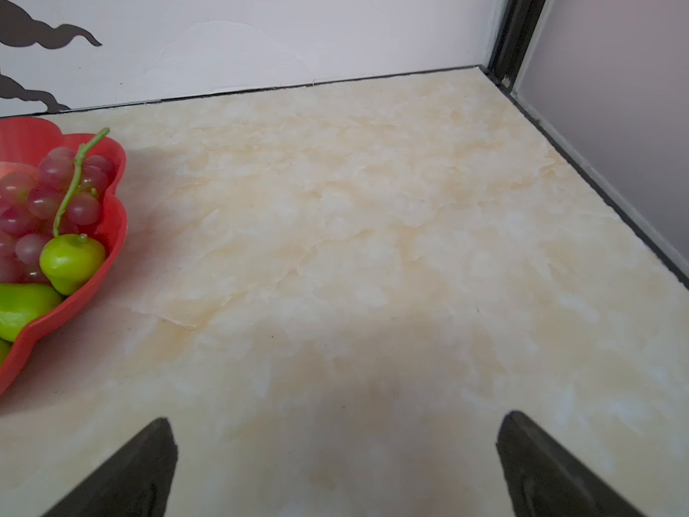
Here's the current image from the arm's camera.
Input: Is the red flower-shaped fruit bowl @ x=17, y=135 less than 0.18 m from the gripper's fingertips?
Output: No
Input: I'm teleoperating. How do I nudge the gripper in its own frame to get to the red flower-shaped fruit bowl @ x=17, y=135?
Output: Left 0.246 m, up 0.040 m, forward 0.208 m
